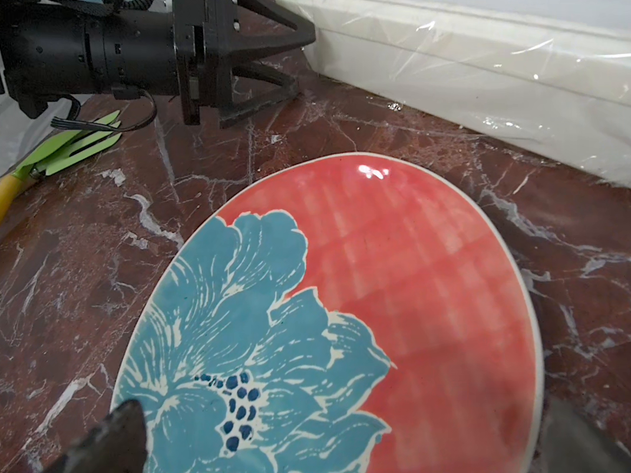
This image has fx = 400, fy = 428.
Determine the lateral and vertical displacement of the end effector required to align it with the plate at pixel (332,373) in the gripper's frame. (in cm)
left 0.6 centimeters, down 7.6 centimeters
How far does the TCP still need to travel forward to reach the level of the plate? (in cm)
7.7 centimeters
